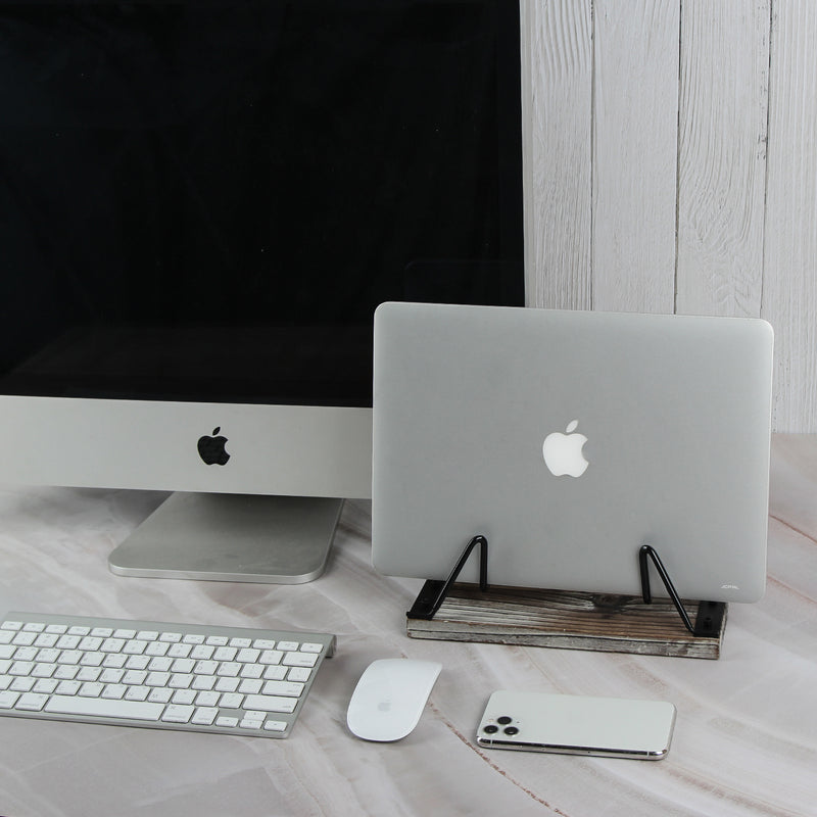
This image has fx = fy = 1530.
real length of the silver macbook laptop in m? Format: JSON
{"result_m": 0.316}
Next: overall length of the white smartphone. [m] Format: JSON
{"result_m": 0.137}
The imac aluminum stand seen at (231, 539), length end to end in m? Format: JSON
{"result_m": 0.210}
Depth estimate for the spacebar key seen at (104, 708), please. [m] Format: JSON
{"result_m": 1.137}
